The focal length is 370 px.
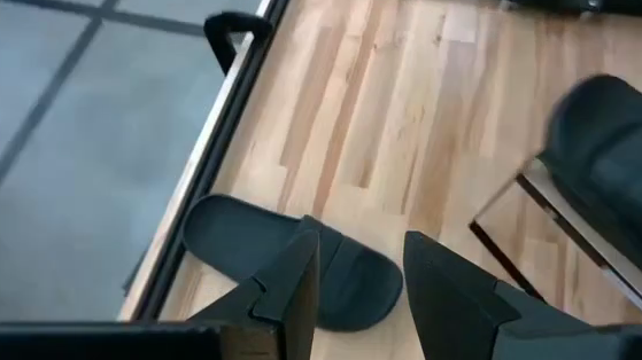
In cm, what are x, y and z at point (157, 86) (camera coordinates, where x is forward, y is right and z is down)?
(165.2, -71.1, -40.9)

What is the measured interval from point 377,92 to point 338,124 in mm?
70

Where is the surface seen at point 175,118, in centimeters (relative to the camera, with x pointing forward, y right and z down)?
(157.4, -60.6, -25.6)

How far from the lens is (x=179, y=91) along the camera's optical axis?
162.9 cm

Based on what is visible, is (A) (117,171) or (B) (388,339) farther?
(A) (117,171)

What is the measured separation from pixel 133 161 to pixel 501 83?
143.8cm

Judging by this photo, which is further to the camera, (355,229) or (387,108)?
(387,108)

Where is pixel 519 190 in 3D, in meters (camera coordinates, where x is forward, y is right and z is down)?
(0.421, 0.230, 0.013)

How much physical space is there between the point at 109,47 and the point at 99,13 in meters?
0.251

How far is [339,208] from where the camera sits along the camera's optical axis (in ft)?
1.434

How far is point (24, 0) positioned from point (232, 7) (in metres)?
1.121

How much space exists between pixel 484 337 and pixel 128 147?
5.594 ft

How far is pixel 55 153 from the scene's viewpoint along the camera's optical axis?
5.198 ft

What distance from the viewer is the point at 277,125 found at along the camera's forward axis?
48.8 centimetres

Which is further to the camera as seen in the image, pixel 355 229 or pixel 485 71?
pixel 485 71

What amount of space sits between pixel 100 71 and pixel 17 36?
1.785 feet

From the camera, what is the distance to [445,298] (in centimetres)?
7.4

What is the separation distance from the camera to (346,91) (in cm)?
49.8

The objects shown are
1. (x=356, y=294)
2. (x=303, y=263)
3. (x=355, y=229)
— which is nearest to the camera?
(x=303, y=263)

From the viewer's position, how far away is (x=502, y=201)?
419 millimetres

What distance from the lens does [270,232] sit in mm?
405

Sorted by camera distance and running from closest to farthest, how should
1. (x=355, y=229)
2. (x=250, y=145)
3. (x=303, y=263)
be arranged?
(x=303, y=263), (x=355, y=229), (x=250, y=145)

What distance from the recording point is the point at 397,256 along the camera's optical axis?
0.409 m
